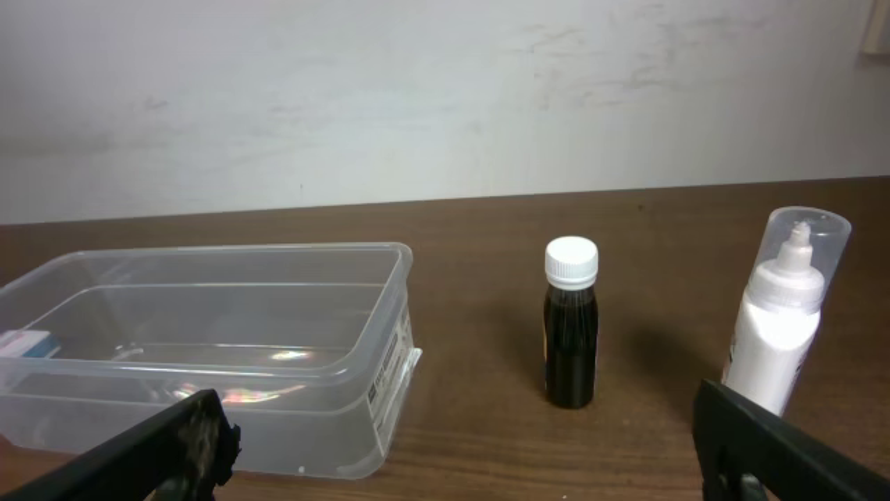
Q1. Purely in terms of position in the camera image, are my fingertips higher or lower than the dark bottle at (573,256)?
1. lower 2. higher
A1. 1

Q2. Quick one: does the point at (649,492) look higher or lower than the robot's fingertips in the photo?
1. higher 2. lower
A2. 2

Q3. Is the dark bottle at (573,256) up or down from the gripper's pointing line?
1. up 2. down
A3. 2

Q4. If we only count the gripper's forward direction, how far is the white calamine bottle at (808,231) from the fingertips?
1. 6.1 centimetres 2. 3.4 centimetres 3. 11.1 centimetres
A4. 3

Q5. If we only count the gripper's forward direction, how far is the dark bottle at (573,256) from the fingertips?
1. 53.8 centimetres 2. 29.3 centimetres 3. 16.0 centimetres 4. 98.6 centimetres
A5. 3

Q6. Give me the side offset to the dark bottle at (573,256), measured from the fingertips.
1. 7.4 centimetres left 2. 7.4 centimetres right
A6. 2

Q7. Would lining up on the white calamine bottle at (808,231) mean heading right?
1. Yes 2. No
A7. 1

